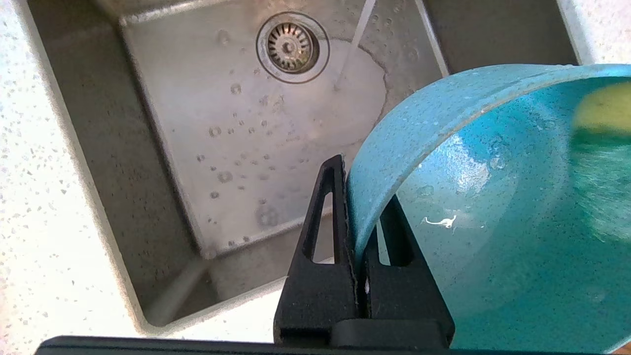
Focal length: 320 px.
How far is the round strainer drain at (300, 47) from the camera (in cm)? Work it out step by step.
Physical size ≈ 12.0 cm
Endpoints: (257, 47), (329, 47)
Apparent size = 329 - 257 = 72 px
Depth = focal length · physical size / apparent size = 320 · 12.0 / 72 = 53.3 cm
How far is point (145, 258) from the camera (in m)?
0.32
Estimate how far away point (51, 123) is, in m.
0.26
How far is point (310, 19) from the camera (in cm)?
54.1
